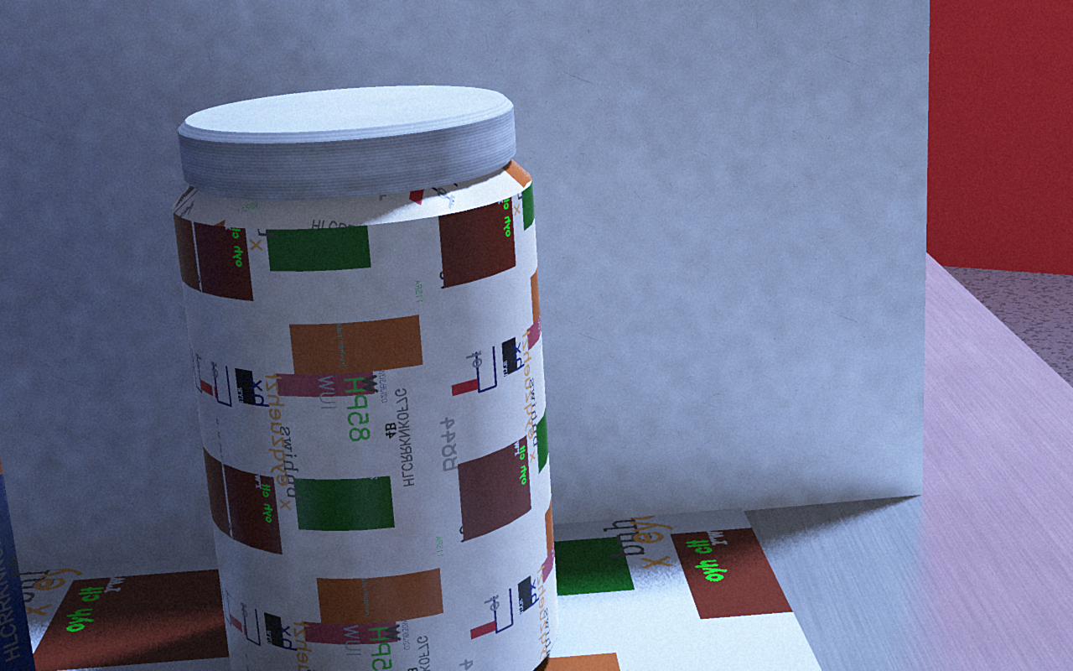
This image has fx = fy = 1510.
<question>Taking depth into account, what's the distance between the jar near column 370, row 379 and the surface at column 554, row 457? I need it in cm.</question>
<answer>14.5</answer>
<question>If I'm looking through this camera, how far away is the surface at column 170, row 29? I need it in cm.</question>
<answer>42.3</answer>
<question>Quick one: depth of the jar near column 370, row 379? I need it in cm.</question>
<answer>33.2</answer>
<question>How far away does the surface at column 814, row 184 sit from the point where this was shot? I need it in cm.</question>
<answer>45.2</answer>
<question>Distance from the surface at column 173, row 118 to the surface at column 227, row 381? I need it in cm.</question>
<answer>11.7</answer>
